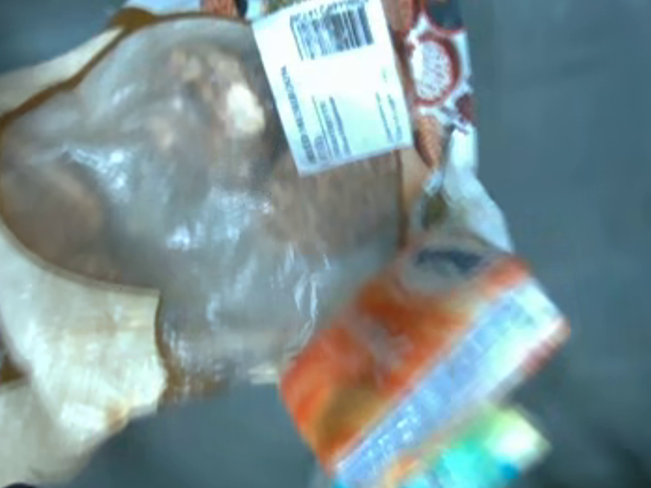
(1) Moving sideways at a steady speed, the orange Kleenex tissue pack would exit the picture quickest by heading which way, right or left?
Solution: right
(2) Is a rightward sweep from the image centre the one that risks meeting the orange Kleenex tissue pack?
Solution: yes
